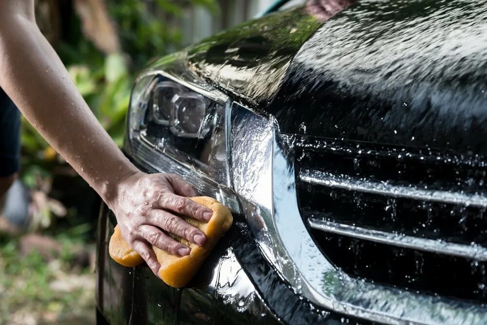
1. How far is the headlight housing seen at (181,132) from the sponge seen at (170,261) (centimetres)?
29.9 centimetres
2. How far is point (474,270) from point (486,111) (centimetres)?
22.3 centimetres
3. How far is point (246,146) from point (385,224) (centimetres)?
27.6 centimetres
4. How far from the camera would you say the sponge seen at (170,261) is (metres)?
1.420 metres
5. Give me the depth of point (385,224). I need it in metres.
1.325 metres
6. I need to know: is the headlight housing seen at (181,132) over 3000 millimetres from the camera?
No
